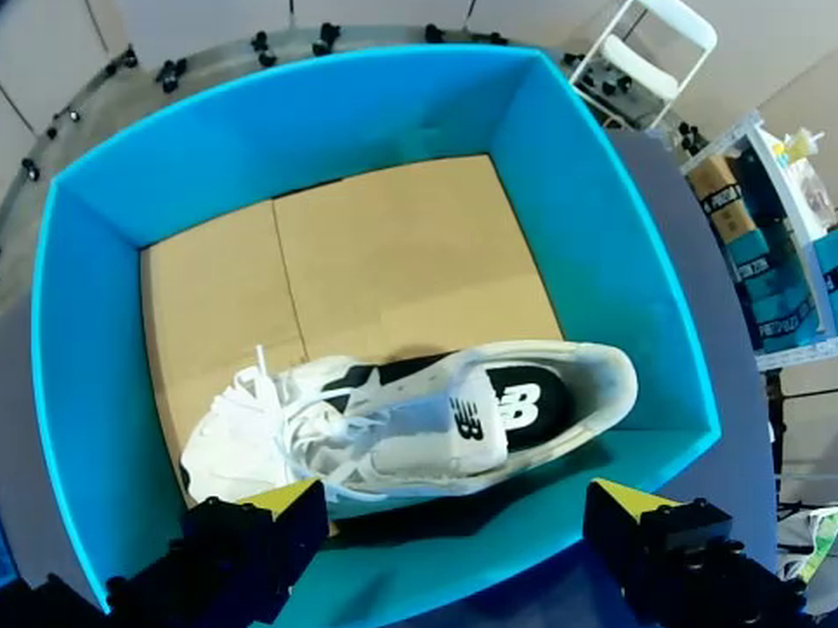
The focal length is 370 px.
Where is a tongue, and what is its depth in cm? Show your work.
Pixel: (446, 432)
Edges: (379, 469), (497, 410)
Size in pixels = sqrt((497 - 379)^2 + (469 - 410)^2) = 132 px
Physical size: about 6.6 cm
Distance from the camera = focal length * physical size / size in pixels = 370 * 6.6 / 132 = 18.5 cm
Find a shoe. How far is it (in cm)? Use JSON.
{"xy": [405, 432], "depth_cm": 18.0}
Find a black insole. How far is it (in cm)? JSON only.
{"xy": [535, 401], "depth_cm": 25.1}
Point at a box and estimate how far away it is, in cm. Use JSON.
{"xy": [301, 125], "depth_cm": 20.6}
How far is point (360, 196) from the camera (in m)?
0.292
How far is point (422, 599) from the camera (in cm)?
12.9
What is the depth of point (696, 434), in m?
0.189
